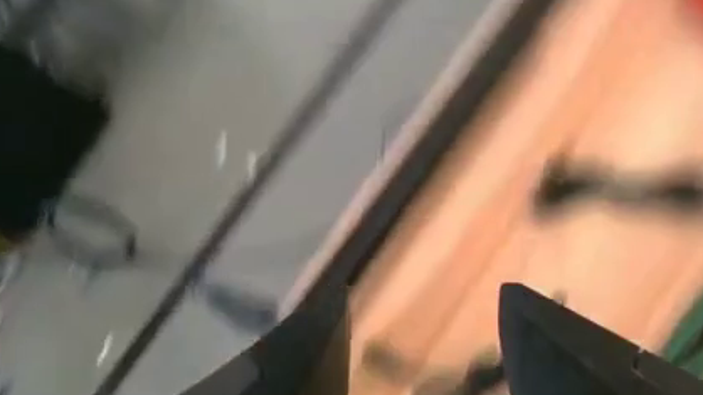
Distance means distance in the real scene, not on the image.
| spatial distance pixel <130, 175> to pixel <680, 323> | 2.02 m |
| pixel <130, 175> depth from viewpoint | 2.03 m |
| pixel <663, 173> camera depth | 0.29 m |
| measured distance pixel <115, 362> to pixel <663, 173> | 1.71 m |
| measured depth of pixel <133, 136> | 2.13 m |
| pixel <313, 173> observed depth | 1.60 m |
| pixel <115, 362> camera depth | 1.66 m |
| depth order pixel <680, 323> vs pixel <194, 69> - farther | Pixel <194, 69> |
